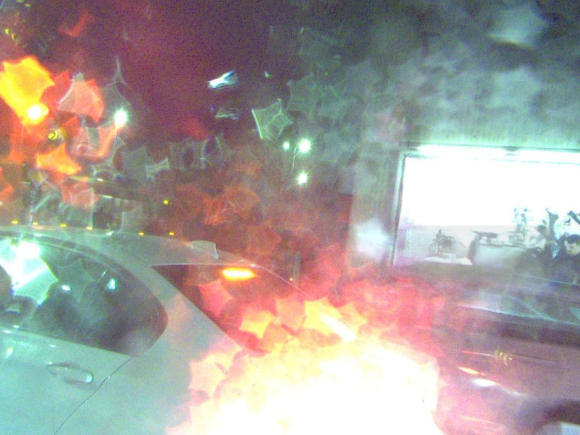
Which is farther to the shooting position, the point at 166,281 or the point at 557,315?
the point at 557,315

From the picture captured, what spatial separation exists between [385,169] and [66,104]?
185ft

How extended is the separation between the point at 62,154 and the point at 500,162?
865cm

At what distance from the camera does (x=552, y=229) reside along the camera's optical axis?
399 inches

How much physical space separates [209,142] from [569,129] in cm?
2071

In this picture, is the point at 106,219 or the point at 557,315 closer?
the point at 557,315

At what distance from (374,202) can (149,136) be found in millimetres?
19355

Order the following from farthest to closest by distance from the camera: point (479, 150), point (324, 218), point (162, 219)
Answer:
point (162, 219) → point (324, 218) → point (479, 150)

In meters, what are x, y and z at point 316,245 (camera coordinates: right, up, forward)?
(0.62, -0.69, 14.70)

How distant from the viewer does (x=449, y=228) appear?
10.8 metres

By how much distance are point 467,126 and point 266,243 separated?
4142 millimetres

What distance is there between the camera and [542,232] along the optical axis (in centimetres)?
1020

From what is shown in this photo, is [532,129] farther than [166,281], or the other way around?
[532,129]

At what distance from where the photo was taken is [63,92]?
59.0m

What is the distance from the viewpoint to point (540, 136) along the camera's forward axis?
10431 millimetres

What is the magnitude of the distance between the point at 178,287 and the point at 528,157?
904 cm

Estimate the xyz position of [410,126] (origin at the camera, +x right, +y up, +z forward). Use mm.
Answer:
(2216, 1622, 11258)

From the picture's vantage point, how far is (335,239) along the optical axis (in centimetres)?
1469

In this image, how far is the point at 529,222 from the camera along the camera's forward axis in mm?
10299

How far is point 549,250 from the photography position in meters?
10.2

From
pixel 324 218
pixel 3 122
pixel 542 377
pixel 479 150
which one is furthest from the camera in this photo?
pixel 3 122

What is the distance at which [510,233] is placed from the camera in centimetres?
1040

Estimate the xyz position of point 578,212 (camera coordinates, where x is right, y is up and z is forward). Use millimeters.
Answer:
(4628, 73, 10017)
